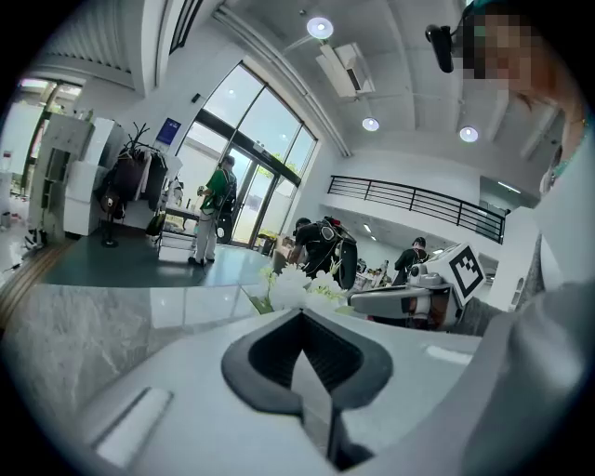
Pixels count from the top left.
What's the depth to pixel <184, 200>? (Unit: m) 2.42
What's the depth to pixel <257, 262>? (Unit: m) 3.03
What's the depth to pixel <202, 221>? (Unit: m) 1.83
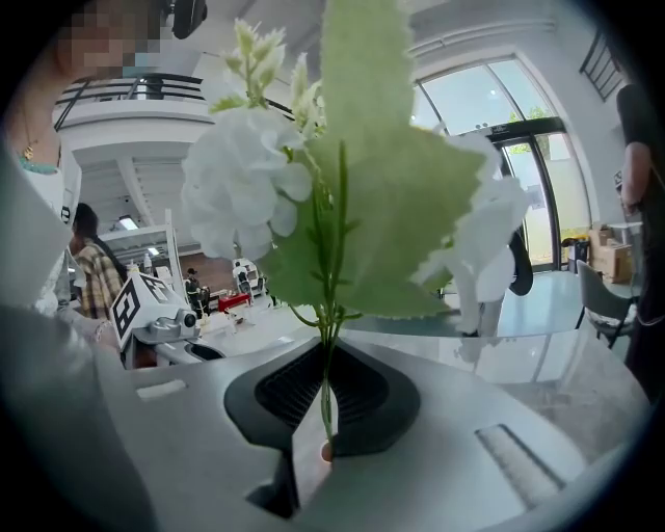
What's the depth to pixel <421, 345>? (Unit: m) 0.42
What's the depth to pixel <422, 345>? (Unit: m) 0.42
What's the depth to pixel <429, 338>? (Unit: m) 0.45
